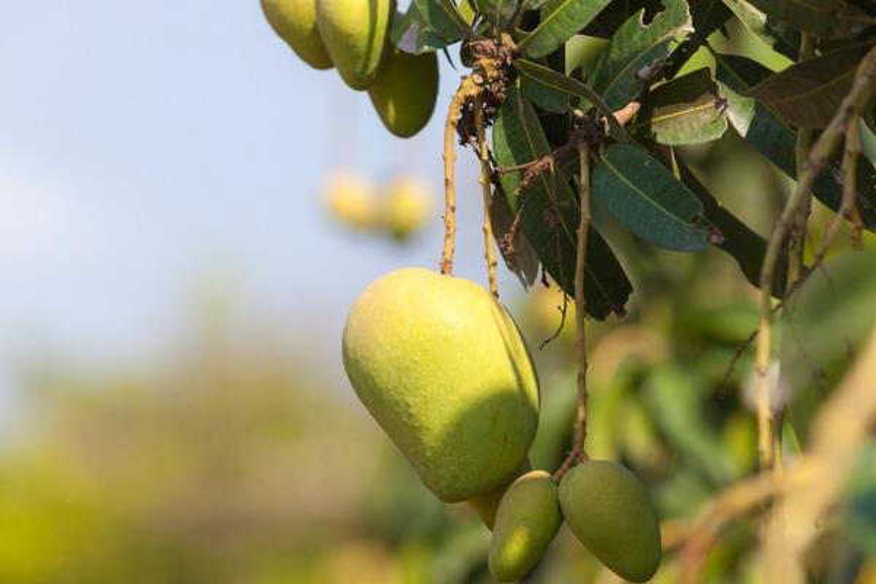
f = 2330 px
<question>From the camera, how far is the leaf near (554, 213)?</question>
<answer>114.8 cm.</answer>
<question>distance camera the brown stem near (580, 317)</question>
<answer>105.9 cm.</answer>
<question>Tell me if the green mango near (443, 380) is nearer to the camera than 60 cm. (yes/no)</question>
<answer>No.</answer>
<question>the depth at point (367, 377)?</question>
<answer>107.4 cm.</answer>
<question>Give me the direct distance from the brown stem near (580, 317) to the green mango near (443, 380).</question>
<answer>6.9 cm.</answer>
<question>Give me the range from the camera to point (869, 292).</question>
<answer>89.5 cm.</answer>
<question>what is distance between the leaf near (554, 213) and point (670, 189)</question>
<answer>7.1 cm.</answer>
